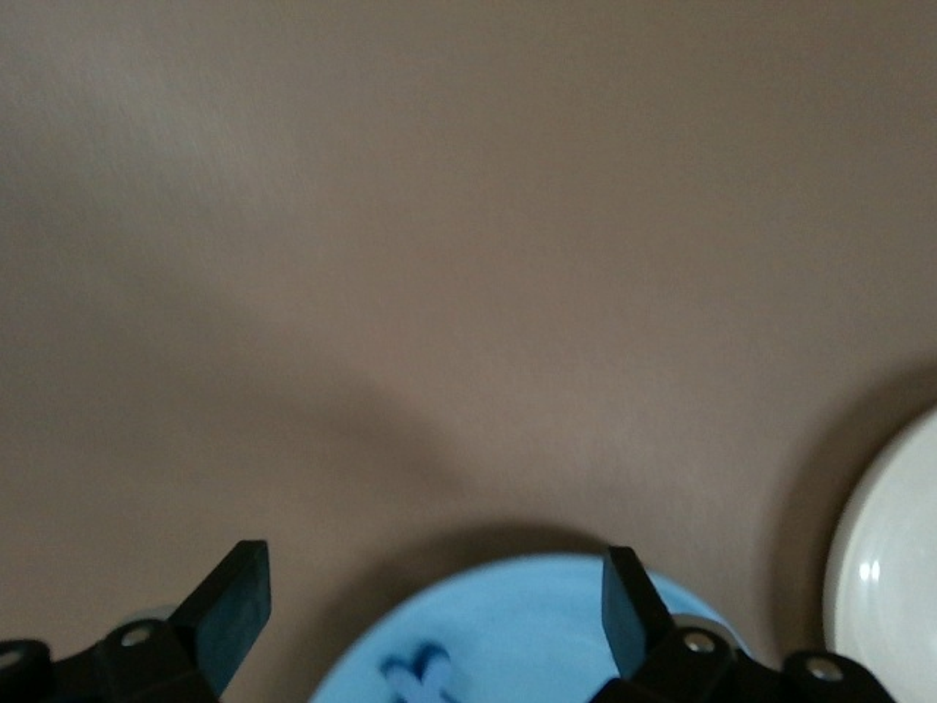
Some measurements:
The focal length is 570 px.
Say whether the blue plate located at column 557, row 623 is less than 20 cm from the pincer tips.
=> Yes
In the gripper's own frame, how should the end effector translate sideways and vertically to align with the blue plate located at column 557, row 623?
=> Right: 4.4 cm and down: 5.0 cm
